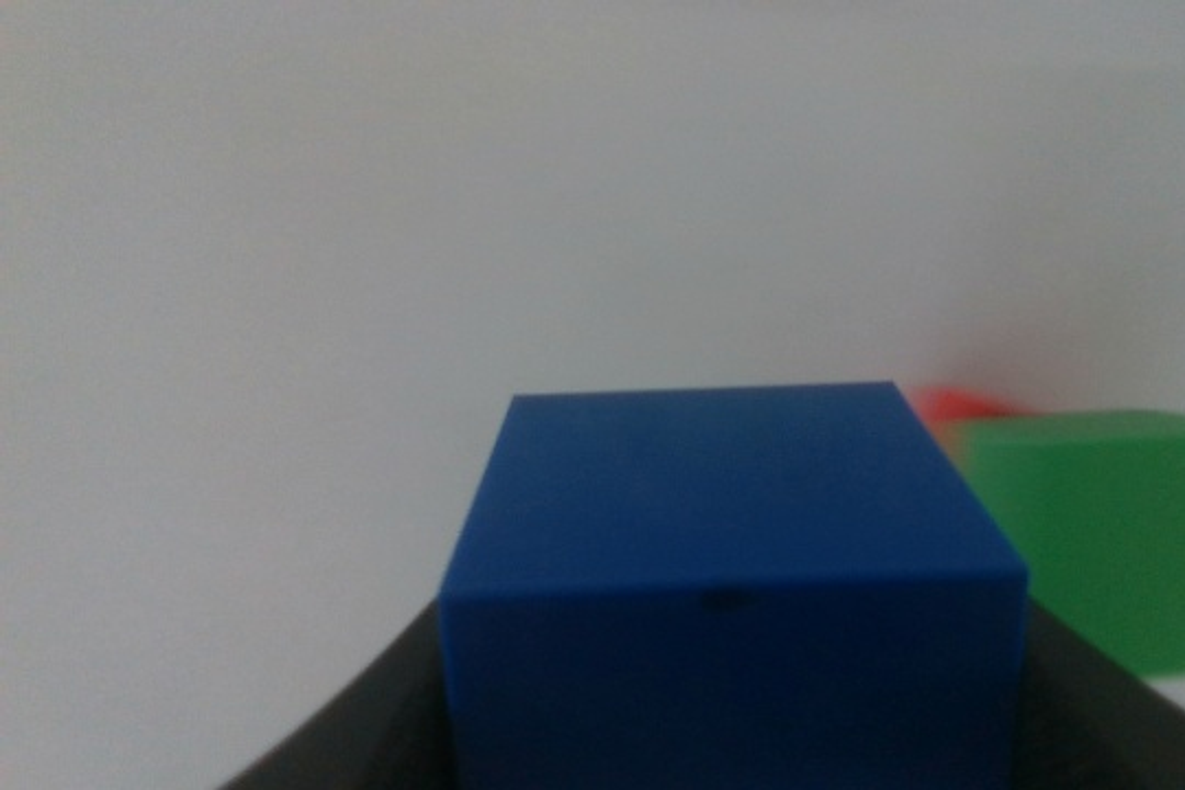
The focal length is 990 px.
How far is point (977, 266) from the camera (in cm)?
29.0
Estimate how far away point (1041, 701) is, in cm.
8.9
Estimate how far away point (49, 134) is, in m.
0.278
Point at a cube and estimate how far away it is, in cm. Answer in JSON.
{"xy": [736, 573], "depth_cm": 9.0}
